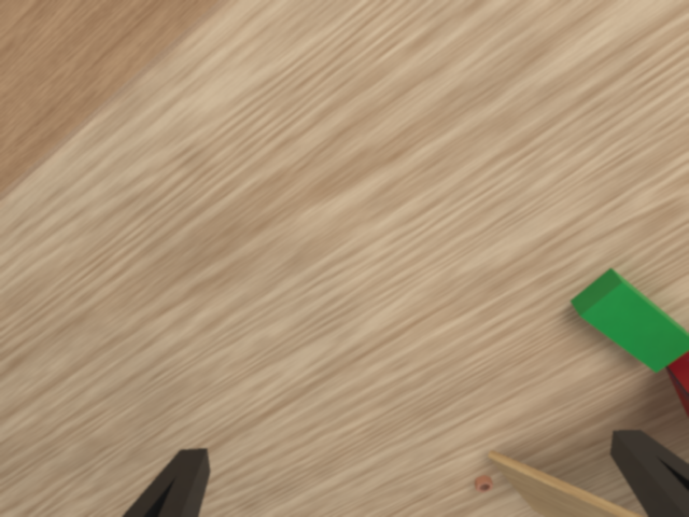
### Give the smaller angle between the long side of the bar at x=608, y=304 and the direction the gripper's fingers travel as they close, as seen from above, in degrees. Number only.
42

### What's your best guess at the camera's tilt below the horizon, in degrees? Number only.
55

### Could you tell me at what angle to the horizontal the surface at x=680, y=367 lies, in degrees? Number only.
90

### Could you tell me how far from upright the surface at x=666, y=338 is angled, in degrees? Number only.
90

